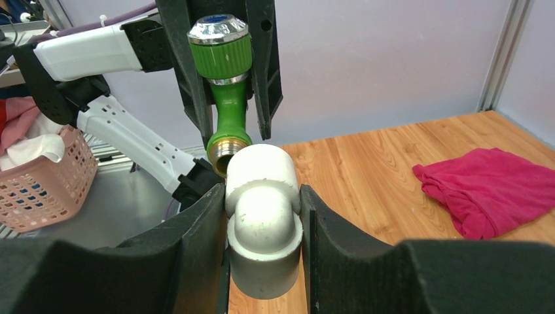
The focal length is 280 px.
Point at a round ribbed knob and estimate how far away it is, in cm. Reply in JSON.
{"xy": [218, 36], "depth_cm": 16.2}
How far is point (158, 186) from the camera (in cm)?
71.8
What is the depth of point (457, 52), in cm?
71.0
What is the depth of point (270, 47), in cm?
20.0
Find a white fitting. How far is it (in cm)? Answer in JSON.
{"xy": [262, 201], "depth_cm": 11.8}
